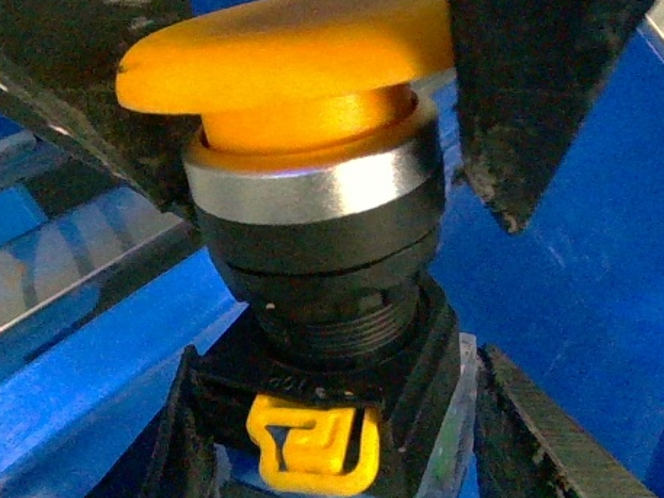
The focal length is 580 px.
1. What is the distance between the camera and the yellow clip near x=313, y=439 in m? A rough figure will do.
0.07 m.
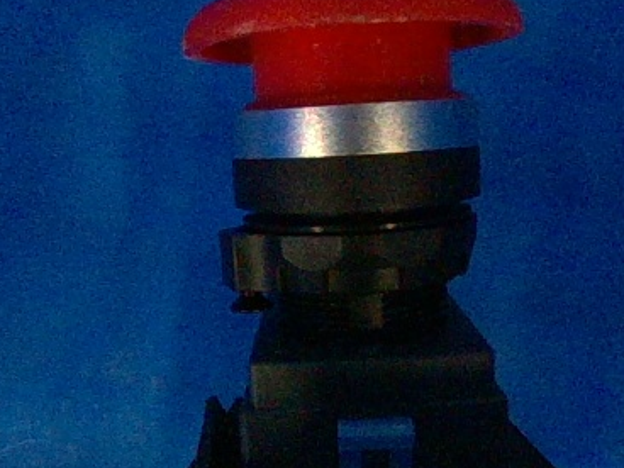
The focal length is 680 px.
2. What is the distance between the camera and the spot at pixel x=514, y=339 in m? A rough figure will do.
0.14 m.
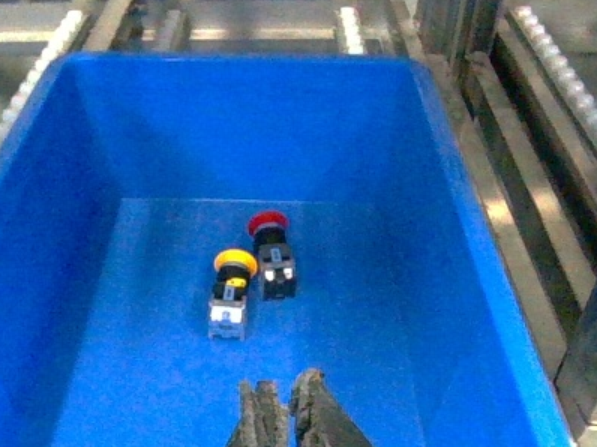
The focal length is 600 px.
3. What is the distance between the camera and the spot at pixel x=584, y=360 in m? A rough figure will do.
0.40 m.
